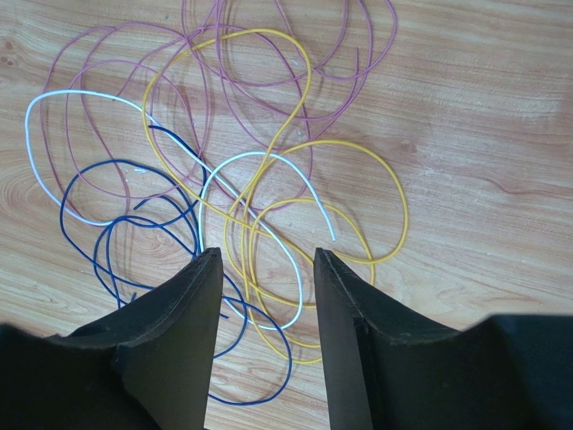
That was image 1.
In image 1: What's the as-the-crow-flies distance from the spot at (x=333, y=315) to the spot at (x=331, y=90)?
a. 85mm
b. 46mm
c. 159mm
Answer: c
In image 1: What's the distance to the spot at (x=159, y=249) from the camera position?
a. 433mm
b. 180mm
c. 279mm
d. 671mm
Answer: c
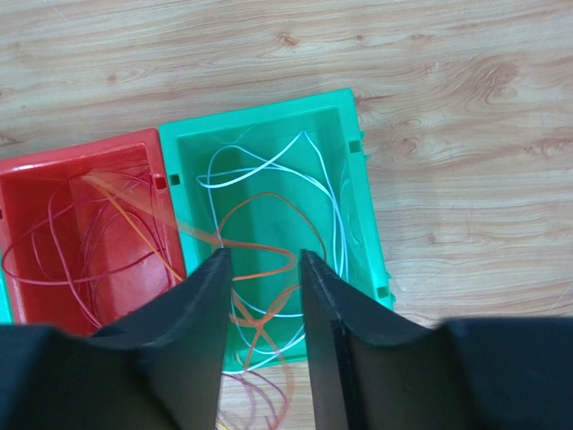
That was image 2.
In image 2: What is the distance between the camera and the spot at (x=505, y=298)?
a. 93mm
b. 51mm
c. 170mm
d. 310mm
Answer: d
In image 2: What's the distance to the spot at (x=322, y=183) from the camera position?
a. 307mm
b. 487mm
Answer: a
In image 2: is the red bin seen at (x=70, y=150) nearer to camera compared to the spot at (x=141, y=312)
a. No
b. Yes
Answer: a
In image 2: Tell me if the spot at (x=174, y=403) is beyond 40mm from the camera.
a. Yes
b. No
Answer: a
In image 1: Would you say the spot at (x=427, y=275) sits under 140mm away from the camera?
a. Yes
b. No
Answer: b
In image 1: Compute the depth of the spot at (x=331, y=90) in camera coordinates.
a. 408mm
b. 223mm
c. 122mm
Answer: b
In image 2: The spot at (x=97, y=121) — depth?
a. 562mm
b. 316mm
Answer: b
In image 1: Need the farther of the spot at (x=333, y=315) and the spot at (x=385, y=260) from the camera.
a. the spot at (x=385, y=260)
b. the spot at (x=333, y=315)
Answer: a
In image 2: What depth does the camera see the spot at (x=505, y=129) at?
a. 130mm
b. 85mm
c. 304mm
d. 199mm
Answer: c
